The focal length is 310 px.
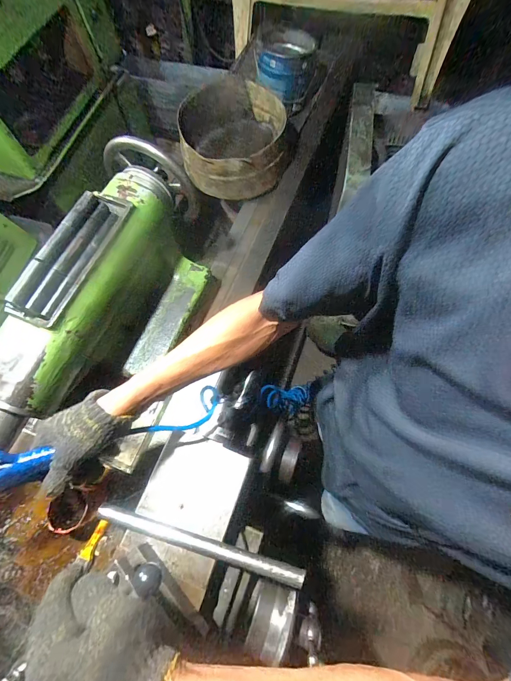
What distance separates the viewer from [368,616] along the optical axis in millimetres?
1120

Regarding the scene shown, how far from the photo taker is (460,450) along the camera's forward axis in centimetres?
25.7

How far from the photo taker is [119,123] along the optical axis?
1.85m

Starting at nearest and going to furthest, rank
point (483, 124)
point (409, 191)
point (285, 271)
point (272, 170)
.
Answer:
point (483, 124)
point (409, 191)
point (285, 271)
point (272, 170)

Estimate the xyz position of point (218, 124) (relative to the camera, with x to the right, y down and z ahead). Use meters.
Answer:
(-0.111, -0.654, 0.935)

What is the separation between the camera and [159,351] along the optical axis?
2.109 ft

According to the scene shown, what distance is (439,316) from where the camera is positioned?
0.23m

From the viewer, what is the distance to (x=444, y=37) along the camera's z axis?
4.130 ft

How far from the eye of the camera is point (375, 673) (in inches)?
9.97

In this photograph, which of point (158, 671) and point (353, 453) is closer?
point (158, 671)

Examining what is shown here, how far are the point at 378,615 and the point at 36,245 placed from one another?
7.036 ft

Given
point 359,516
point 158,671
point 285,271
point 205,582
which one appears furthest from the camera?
point 359,516

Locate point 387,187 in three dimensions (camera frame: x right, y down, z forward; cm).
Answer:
(9.9, -11.4, 23.1)

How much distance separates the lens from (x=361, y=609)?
1131mm

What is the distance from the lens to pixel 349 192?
93.6 cm

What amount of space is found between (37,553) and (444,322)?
667 millimetres

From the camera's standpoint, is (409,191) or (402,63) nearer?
(409,191)

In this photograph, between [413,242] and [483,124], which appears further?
[413,242]

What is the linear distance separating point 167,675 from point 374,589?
48.47 inches

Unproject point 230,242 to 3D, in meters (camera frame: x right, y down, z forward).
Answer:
(-0.083, -0.330, 1.043)

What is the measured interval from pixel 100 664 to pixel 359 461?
1.122ft

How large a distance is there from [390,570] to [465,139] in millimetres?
1471

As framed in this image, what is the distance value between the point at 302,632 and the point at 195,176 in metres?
1.02
